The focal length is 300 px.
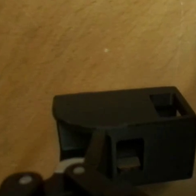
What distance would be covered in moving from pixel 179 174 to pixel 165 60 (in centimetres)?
7.3

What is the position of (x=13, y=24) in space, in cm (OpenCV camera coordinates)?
(-4.6, -4.0, 16.9)

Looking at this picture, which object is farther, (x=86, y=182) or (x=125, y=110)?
(x=125, y=110)

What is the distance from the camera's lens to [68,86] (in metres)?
0.189

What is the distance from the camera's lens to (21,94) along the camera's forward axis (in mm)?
189

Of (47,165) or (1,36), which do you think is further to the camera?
(47,165)

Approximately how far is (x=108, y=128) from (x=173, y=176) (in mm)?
56

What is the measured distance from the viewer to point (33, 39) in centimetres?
17.4

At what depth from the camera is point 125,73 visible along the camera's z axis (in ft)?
0.616

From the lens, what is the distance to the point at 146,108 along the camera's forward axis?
174 mm

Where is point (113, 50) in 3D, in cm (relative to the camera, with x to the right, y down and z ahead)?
(1.0, -2.9, 18.0)

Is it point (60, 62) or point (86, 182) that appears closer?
point (86, 182)

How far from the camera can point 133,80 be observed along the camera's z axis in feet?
0.624

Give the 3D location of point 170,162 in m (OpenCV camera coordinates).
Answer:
(0.044, 0.039, 0.177)

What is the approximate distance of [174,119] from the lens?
16.6 cm

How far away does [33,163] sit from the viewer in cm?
21.5

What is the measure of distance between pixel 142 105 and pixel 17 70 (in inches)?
3.03

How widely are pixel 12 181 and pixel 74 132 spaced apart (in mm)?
65

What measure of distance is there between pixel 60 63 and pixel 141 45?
0.050 m

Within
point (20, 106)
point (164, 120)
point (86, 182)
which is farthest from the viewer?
point (20, 106)

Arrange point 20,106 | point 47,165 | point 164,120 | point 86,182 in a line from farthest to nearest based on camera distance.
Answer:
point 47,165 > point 20,106 > point 164,120 > point 86,182

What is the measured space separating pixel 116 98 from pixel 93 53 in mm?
30

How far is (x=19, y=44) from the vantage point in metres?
0.175
